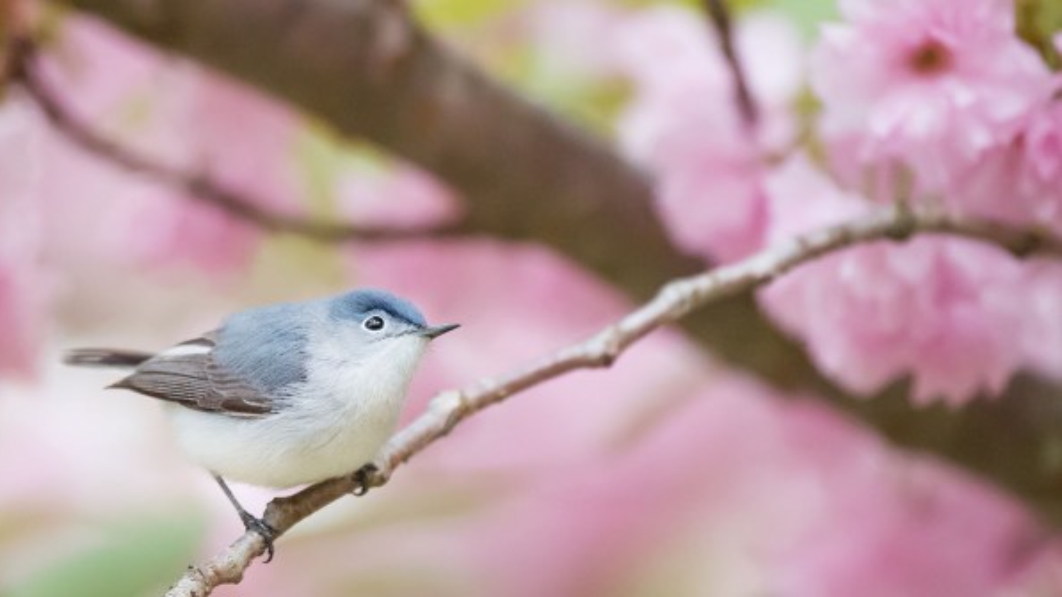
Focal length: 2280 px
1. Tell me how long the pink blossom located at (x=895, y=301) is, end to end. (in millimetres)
68
